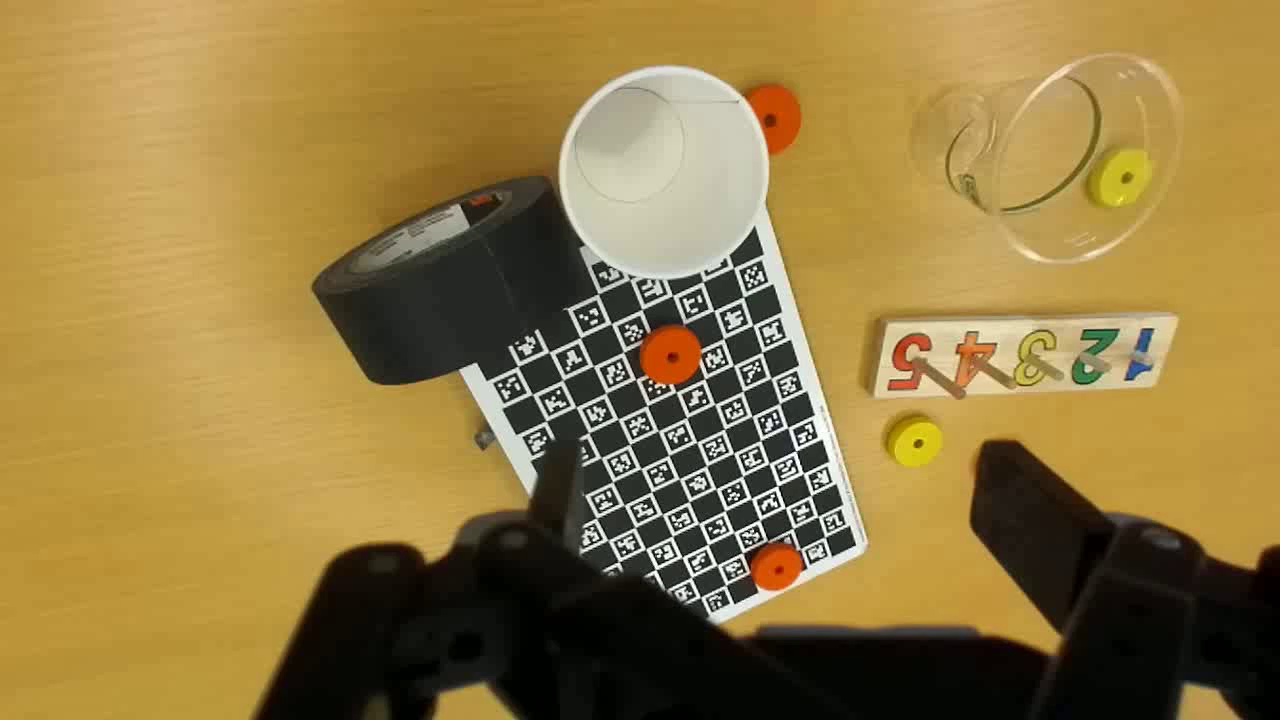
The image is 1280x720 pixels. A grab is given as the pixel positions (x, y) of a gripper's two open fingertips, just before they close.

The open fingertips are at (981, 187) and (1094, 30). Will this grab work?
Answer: No

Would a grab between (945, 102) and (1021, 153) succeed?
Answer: Yes

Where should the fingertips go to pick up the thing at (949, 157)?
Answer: [[947, 202], [1061, 50]]

